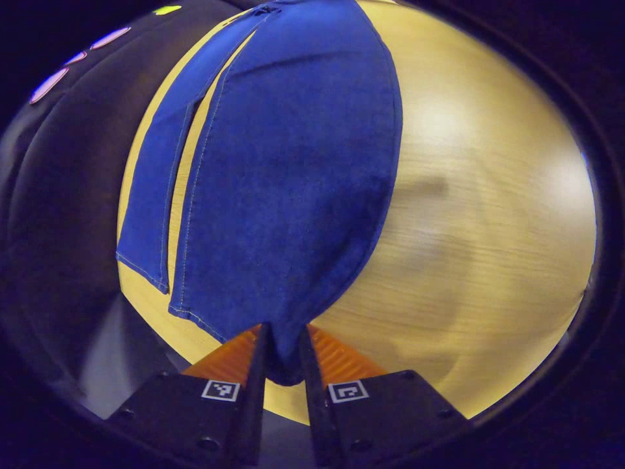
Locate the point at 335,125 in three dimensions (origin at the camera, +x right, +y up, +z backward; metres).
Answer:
(0.017, 0.080, -0.118)

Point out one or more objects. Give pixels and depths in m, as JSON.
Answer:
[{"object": "jeans", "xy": [288, 175], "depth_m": 0.134}]

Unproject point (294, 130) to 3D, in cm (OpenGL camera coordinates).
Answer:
(-1.0, 8.3, -12.9)

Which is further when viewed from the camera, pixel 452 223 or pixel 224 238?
pixel 224 238

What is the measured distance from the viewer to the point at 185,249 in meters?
0.187

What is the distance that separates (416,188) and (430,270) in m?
0.053

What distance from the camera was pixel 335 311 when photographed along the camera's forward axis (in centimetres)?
12.8

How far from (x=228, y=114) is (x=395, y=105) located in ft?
0.484

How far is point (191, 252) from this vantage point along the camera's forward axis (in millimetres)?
184

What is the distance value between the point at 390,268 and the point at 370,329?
4.9 centimetres

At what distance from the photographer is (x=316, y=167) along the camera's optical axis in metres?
0.125

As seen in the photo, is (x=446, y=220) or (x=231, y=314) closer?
(x=446, y=220)

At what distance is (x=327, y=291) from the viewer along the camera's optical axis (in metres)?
0.126

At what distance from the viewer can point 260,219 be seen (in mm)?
146

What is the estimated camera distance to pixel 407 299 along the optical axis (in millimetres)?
112

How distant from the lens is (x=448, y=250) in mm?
101

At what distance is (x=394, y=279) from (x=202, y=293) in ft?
0.573

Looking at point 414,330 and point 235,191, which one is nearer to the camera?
point 414,330
